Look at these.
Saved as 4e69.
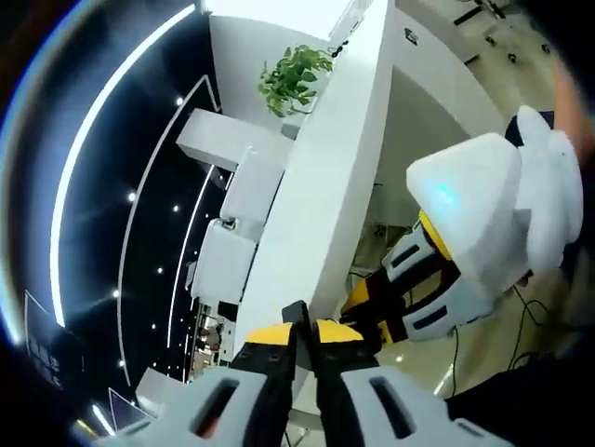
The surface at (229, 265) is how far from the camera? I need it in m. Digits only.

0.930

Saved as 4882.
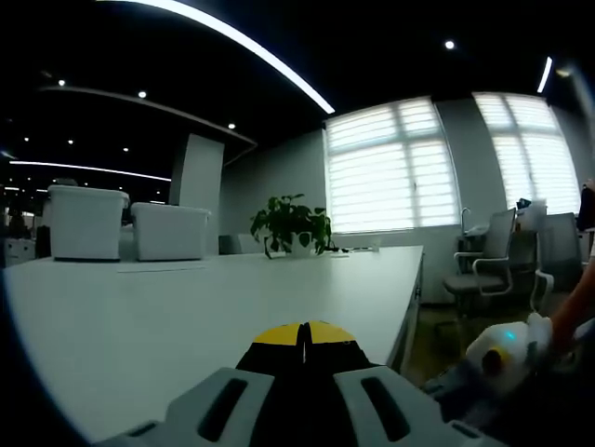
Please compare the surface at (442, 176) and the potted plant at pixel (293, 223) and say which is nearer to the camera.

potted plant at pixel (293, 223)

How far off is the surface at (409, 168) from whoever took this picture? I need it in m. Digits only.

2.226

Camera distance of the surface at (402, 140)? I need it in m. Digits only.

2.277

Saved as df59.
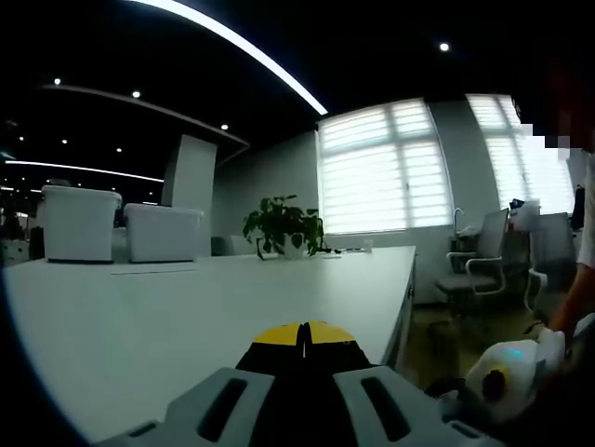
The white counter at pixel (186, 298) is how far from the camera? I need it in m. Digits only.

0.247

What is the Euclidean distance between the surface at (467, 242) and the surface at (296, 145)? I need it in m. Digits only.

2.955

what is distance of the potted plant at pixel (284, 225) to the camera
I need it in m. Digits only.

0.968

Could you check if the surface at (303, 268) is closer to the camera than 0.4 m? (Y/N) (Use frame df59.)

N

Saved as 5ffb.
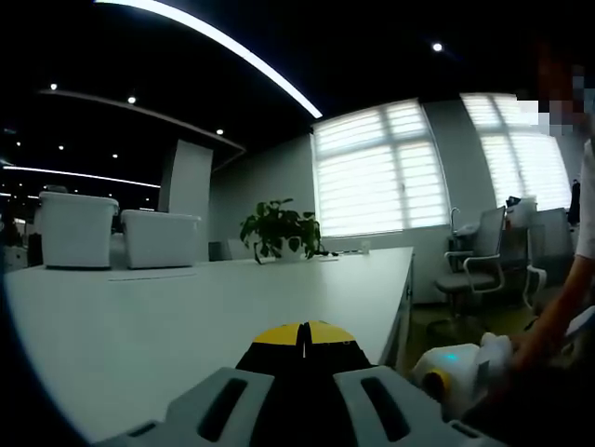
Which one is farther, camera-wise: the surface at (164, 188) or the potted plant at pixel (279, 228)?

surface at (164, 188)

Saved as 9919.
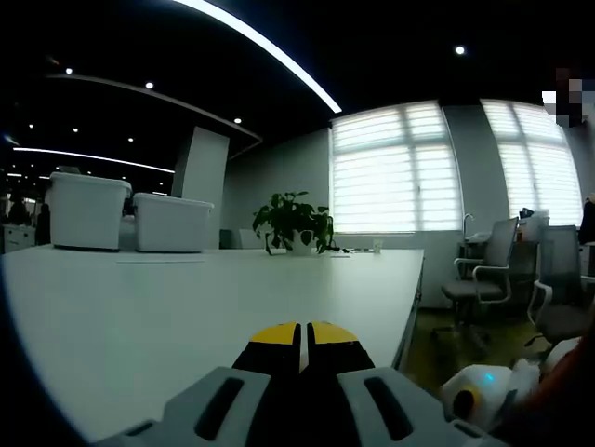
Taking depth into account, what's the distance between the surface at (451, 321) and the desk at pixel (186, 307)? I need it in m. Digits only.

2.309

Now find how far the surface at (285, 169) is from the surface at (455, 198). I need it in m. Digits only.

2.657

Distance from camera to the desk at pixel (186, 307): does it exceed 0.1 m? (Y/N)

Y

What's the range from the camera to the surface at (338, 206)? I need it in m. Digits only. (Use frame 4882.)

2.826

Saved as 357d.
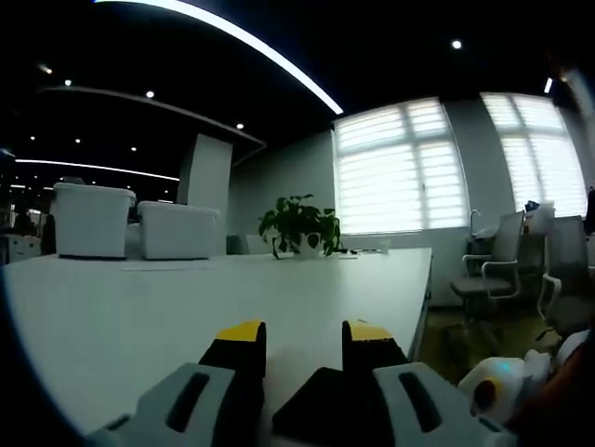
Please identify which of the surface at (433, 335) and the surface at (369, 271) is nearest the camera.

surface at (369, 271)

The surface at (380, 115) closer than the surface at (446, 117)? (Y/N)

N

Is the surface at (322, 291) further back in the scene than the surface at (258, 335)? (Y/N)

Y

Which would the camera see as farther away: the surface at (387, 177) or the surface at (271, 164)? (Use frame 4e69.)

surface at (271, 164)

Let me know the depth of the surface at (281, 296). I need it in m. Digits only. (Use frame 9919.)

0.285

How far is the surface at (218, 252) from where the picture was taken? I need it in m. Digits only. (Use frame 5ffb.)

3.870

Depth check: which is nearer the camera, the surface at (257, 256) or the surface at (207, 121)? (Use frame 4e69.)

surface at (257, 256)

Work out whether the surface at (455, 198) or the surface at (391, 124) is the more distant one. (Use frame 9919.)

surface at (391, 124)

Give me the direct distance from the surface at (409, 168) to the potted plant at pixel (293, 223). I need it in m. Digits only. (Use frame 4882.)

2.063

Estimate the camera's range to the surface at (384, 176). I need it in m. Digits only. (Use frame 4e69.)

0.598

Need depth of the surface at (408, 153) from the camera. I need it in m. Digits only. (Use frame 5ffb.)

2.230

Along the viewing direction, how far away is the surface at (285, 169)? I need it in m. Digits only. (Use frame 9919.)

3.289

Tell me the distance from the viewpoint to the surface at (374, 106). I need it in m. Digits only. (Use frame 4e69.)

0.167

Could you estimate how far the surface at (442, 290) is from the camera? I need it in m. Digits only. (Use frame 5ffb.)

1.040

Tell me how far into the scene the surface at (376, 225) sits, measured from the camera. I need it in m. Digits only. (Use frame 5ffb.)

2.456

